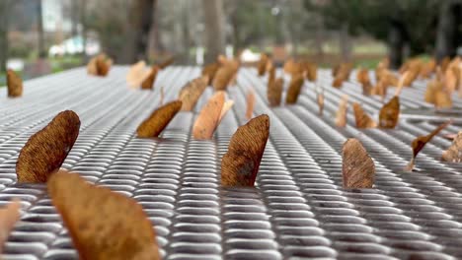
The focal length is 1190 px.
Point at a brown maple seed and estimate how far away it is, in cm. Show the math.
Position in the image: (47, 148)
Opposite edges: (20, 181), (76, 114)
Size in the image = √((76 − 20)² + (181 − 114)²) = 87 px
Actual size ≈ 2.7 cm
Depth = focal length × actual size / size in the image = 1190 × 2.7 / 87 = 36.9 cm
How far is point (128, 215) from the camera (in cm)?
34.2
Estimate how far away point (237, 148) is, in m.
0.367
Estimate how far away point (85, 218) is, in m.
0.342
